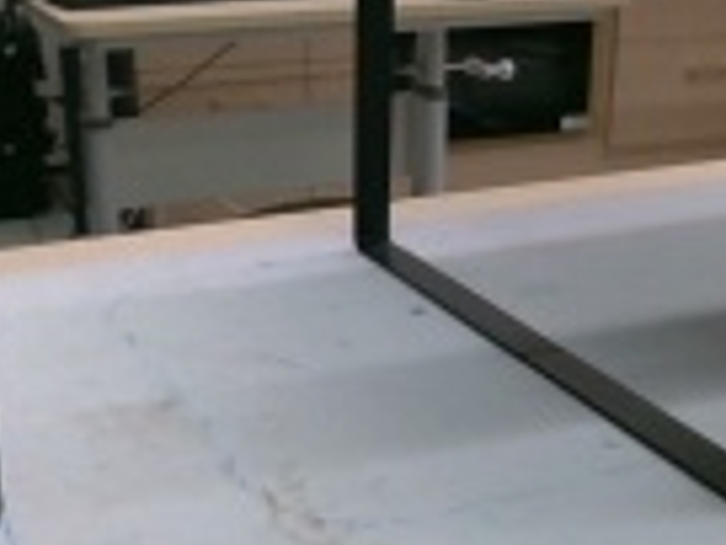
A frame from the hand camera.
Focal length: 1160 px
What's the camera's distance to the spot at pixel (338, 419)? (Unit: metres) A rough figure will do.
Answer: 0.31 m.
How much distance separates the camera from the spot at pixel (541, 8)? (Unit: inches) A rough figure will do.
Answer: 62 in.
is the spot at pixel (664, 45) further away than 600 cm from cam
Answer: No.
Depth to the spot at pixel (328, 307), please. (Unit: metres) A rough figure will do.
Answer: 0.38 m.
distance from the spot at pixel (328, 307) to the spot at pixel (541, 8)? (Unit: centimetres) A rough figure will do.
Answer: 127 cm.
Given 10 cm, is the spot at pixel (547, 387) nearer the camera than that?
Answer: No.
